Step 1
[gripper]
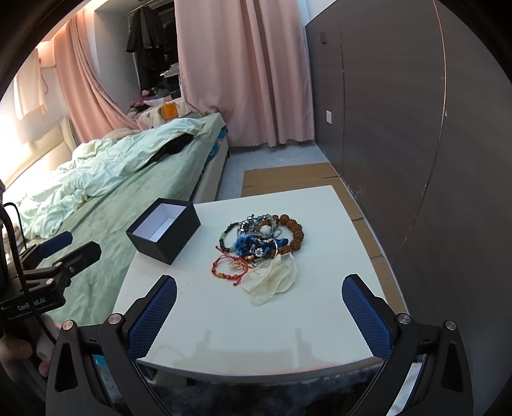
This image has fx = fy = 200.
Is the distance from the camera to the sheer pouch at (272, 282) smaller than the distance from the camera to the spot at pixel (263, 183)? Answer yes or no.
Yes
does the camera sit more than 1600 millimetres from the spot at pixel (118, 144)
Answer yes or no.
No
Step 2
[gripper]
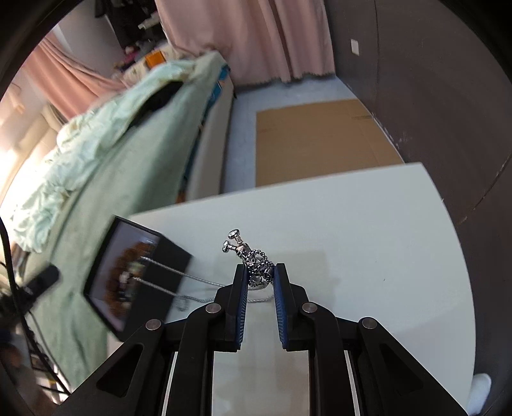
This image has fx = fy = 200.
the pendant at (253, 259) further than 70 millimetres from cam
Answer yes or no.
Yes
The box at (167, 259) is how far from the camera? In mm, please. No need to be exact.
Along the camera's viewing axis, the box at (167, 259) is 175 millimetres out.
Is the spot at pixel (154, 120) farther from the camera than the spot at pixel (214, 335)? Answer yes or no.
Yes
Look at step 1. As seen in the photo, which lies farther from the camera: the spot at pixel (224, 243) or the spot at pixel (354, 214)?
Measured from the camera, the farther of the spot at pixel (224, 243) and the spot at pixel (354, 214) is the spot at pixel (354, 214).
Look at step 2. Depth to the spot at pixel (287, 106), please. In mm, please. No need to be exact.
Along the camera's viewing axis, the spot at pixel (287, 106) is 1056 millimetres out.
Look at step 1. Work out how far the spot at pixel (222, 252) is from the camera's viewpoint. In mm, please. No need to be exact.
The spot at pixel (222, 252) appears at a camera distance of 331 millimetres.
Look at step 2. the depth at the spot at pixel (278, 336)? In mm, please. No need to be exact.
The photo places the spot at pixel (278, 336) at a depth of 146 millimetres.
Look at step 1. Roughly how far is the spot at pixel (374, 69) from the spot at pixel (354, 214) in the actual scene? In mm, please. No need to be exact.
The 3D distance between the spot at pixel (374, 69) and the spot at pixel (354, 214) comes to 722 millimetres.
